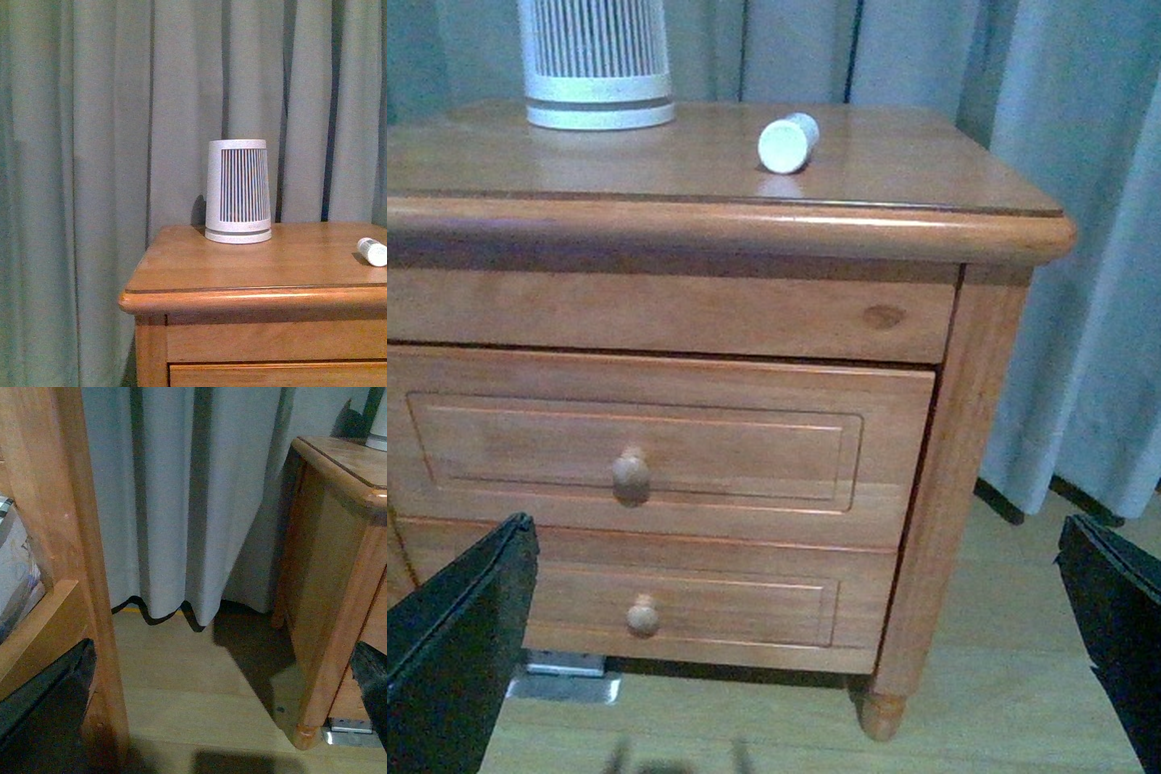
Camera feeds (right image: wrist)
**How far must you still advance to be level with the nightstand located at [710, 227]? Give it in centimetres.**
25.8

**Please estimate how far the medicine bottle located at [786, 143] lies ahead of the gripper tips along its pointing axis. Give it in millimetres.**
328

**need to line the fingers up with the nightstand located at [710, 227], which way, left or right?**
left

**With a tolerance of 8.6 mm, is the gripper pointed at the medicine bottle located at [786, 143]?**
No.

